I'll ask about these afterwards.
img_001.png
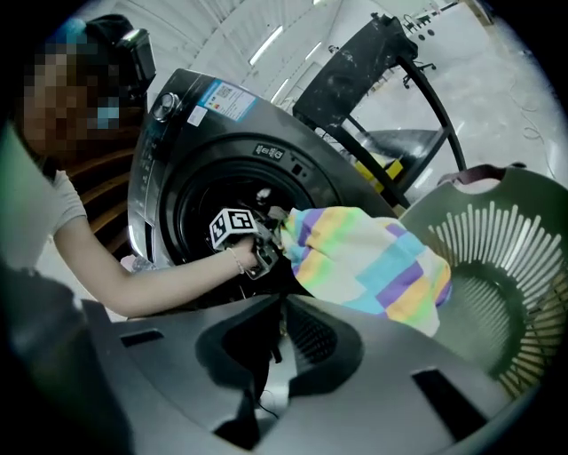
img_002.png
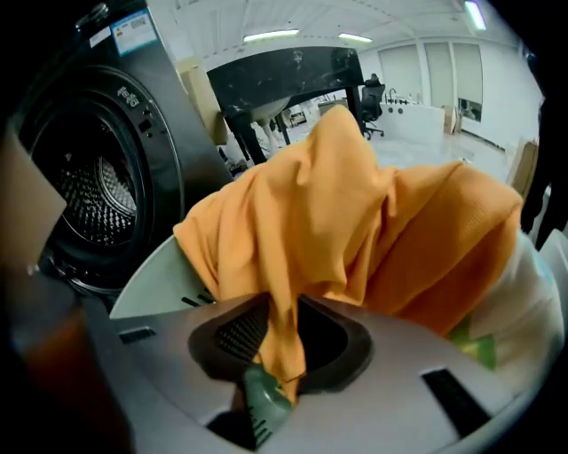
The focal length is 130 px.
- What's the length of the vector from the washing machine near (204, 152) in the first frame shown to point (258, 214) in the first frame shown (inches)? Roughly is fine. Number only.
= 21
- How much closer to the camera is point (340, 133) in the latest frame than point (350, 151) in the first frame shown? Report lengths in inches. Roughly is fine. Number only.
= 12
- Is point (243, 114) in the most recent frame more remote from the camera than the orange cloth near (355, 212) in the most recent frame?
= Yes
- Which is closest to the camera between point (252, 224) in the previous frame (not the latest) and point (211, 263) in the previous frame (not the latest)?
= point (211, 263) in the previous frame (not the latest)
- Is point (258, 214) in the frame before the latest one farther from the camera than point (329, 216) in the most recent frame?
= Yes
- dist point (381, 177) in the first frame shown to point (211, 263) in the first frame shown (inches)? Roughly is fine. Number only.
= 24
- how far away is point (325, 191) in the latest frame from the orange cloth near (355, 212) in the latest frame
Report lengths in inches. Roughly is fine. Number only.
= 1
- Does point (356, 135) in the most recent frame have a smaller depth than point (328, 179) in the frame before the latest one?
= Yes
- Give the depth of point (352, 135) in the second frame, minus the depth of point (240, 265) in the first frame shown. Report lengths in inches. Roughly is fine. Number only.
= -7
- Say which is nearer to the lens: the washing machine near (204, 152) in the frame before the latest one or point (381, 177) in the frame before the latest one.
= washing machine near (204, 152) in the frame before the latest one
